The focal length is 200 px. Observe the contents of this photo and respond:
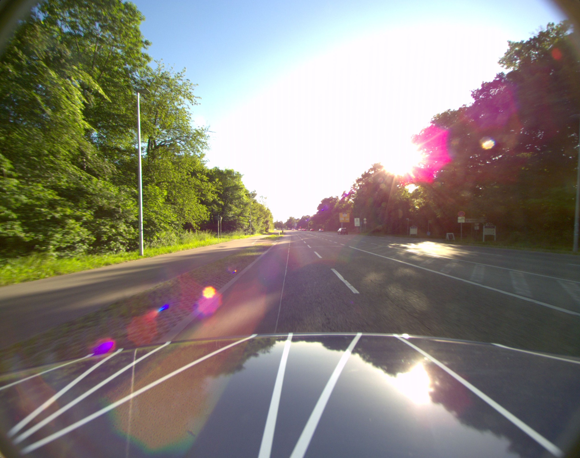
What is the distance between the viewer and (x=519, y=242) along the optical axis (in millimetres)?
17973

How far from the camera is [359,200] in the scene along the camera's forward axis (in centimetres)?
5409

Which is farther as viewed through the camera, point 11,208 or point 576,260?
point 576,260

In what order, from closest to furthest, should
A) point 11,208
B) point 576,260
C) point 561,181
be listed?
1. point 11,208
2. point 576,260
3. point 561,181

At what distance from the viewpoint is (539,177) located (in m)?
15.2

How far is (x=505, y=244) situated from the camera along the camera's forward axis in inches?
707

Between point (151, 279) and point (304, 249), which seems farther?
point (304, 249)

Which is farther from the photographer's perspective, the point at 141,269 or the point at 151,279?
the point at 141,269

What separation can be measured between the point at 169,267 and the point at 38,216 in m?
4.56

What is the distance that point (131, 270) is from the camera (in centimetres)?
829

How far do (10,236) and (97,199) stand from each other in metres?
3.96

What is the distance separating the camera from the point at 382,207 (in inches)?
1755

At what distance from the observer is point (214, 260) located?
10958 mm

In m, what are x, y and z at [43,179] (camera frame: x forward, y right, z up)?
(9.08, -11.04, 2.32)

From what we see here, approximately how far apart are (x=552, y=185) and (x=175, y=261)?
27.1 metres

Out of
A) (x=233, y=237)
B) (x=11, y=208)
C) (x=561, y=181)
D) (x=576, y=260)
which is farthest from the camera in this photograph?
(x=233, y=237)

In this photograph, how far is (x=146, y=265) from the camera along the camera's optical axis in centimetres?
929

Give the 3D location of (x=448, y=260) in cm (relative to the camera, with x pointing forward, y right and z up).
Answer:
(1012, 782, -144)

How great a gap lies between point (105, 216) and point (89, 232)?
1.40 m

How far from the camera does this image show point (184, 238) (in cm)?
1700

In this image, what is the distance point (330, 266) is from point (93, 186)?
41.4 feet

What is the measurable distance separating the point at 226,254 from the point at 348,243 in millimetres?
12882

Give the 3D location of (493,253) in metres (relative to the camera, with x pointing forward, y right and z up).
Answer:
(12.48, 12.43, -1.35)
